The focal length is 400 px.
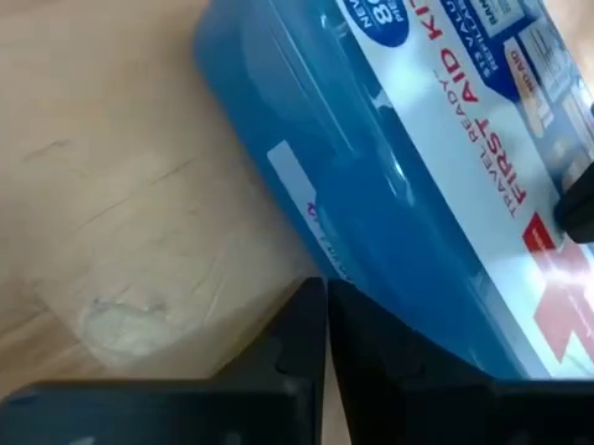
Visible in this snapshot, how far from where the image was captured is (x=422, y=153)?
9.4cm

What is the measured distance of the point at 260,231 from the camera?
10.9 centimetres

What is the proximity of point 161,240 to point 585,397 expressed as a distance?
0.081 meters

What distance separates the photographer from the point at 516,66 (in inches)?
5.02

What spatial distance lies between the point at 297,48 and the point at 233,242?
4.9 centimetres

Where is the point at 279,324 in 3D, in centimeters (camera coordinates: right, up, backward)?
(-0.3, -1.9, -7.6)

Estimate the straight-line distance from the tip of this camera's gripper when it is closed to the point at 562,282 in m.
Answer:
0.069

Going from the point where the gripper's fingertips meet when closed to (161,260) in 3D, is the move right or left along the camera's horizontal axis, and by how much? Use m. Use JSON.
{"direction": "left", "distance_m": 0.039}

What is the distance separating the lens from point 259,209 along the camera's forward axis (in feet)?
0.363

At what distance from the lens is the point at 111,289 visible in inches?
3.27

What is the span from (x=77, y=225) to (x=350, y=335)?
0.060 m

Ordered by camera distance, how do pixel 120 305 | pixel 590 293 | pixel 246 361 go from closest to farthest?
pixel 246 361
pixel 120 305
pixel 590 293

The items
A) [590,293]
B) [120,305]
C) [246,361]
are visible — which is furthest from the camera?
[590,293]

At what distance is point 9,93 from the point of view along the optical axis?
0.262ft

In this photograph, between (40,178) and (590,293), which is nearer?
(40,178)

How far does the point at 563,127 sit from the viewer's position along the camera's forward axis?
138 mm

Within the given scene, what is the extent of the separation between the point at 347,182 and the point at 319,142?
11 mm

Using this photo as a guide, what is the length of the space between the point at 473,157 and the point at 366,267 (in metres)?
0.040

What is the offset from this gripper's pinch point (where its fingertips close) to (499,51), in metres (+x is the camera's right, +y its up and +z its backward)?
(0.054, 0.072, -0.013)

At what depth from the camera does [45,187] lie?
0.262 ft

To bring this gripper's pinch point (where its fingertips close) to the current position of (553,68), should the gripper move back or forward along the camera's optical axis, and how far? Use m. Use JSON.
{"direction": "forward", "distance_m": 0.034}

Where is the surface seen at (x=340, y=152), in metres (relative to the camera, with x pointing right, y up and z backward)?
(0.010, 0.016, -0.094)

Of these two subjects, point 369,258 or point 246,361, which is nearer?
point 246,361

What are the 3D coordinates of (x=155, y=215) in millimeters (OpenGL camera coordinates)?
(-33, 2, -92)

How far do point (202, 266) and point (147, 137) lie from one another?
0.034 metres

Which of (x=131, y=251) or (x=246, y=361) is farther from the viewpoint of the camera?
(x=131, y=251)

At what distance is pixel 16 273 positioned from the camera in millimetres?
74
